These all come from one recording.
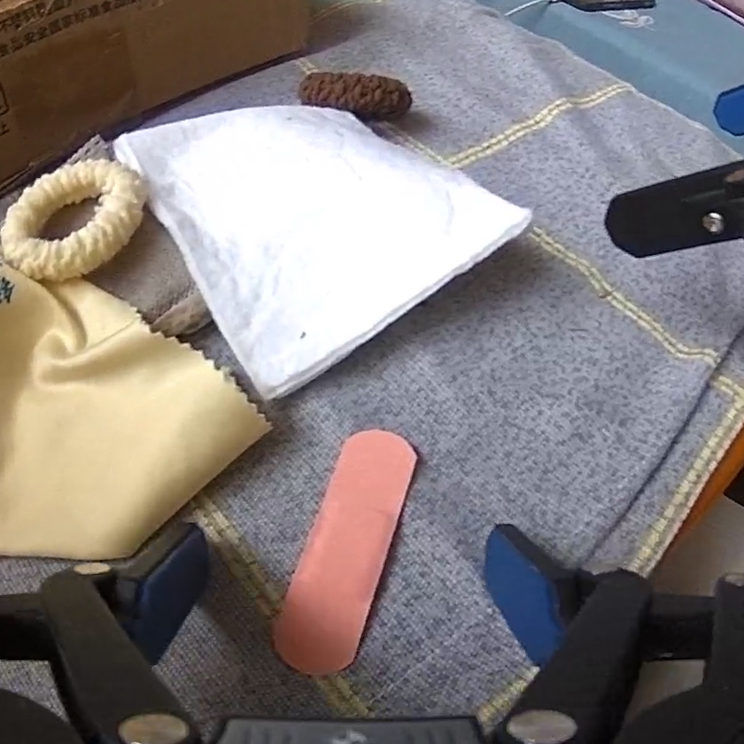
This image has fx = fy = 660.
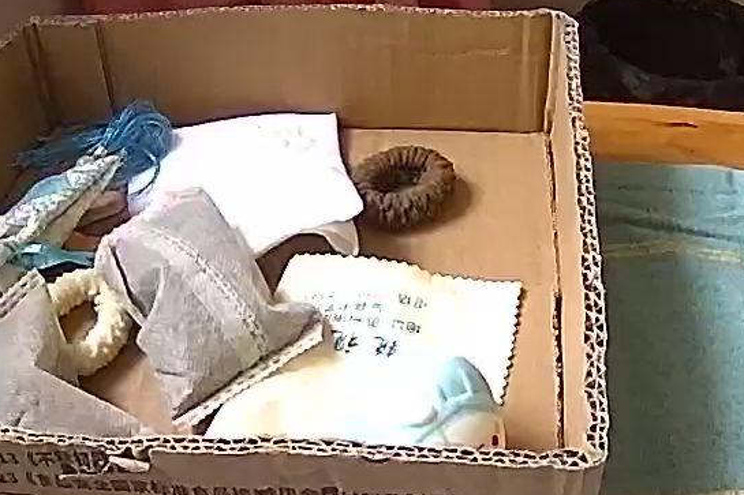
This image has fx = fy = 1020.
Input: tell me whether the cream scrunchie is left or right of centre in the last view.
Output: left
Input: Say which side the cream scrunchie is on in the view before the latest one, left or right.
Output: left
